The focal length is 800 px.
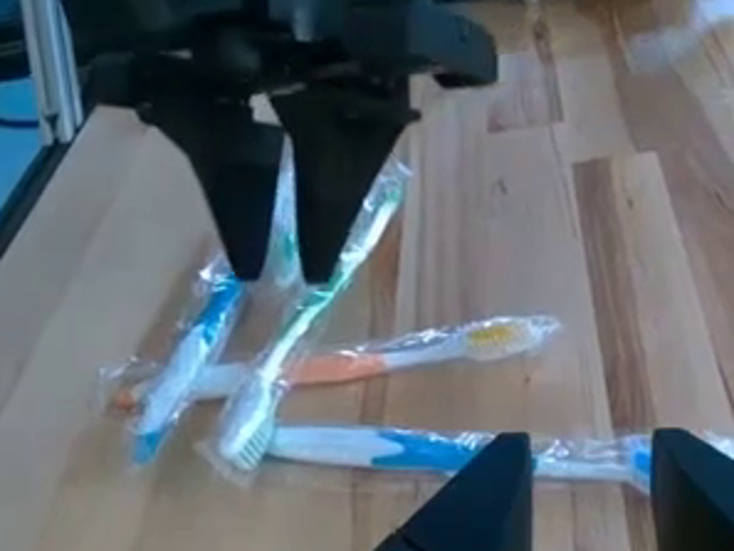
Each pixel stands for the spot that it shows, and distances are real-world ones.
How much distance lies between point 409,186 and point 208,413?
15.8 cm

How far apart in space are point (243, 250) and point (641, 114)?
222 millimetres

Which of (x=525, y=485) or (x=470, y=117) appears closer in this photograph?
(x=525, y=485)

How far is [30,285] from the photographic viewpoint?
0.45 m

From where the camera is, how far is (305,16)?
297mm

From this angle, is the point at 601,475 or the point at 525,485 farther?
the point at 601,475

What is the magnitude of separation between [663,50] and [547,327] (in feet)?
0.75

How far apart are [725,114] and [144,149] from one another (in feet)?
1.13

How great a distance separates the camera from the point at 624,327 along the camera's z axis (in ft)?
1.03

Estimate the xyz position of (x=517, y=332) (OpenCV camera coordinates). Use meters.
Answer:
(0.063, 0.023, 0.328)

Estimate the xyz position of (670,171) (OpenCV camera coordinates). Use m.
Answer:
(0.149, -0.052, 0.378)

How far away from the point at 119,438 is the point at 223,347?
0.06 metres

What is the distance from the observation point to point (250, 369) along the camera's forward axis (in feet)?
1.16

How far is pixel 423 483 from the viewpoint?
0.29 meters

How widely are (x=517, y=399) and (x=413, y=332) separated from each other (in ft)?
0.20

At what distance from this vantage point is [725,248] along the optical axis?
0.33 metres

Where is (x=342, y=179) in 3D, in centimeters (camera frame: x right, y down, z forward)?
(-0.8, -3.8, 32.8)

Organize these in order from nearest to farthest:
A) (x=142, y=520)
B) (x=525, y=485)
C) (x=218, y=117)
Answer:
(x=525, y=485)
(x=142, y=520)
(x=218, y=117)

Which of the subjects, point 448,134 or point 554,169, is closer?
point 554,169

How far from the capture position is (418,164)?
17.32 inches

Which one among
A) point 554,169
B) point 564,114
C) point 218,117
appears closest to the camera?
point 218,117

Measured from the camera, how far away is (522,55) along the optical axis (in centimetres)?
50.0

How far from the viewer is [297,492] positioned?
30.2 cm
